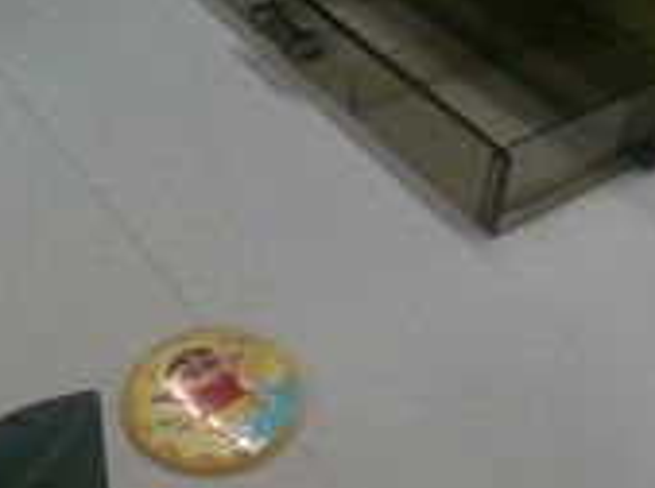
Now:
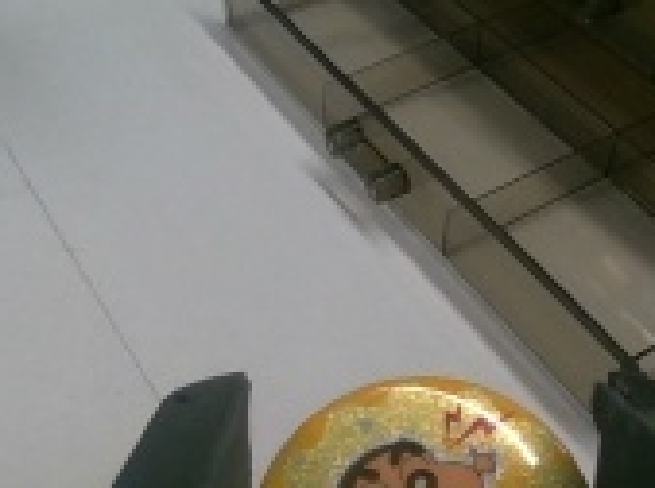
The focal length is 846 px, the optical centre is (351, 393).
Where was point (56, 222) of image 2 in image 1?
[10, 80]
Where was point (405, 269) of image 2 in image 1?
[318, 121]
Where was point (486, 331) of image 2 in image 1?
[386, 164]
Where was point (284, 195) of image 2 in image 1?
[214, 68]
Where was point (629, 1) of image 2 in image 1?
out of view
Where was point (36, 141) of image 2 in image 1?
out of view
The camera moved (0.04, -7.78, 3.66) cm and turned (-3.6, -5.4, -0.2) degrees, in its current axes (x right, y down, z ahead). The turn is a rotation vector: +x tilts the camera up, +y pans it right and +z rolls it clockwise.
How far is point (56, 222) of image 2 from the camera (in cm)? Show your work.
In image 1: (10, 80)
Lens distortion: small
Corrected for the turn = (10, 80) rotated by (3.6, 5.4, 0.2) degrees = (93, 29)
Parallax in y = 29 − 222 = -193 px
Pixels from centre = 29 − 393 = -364 px
Depth = (focal length × move down − pixels from centre × move ahead) ÷ parallax = (846 × (-7.78) − (-364) × 3.66) ÷ (-193) = (-6581.88 − (-1332.24)) ÷ (-193) = -5249.64 ÷ (-193) = 27.2 cm
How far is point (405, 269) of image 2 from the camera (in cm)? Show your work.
In image 1: (318, 121)
Lens distortion: small
Corrected for the turn = (318, 121) rotated by (3.6, 5.4, 0.2) degrees = (399, 61)
Parallax in y = 61 − 269 = -208 px
Pixels from centre = 61 − 393 = -332 px
Depth = (focal length × move down − pixels from centre × move ahead) ÷ parallax = (846 × (-7.78) − (-332) × 3.66) ÷ (-208) = (-6581.88 − (-1215.12)) ÷ (-208) = -5366.76 ÷ (-208) = 25.8 cm
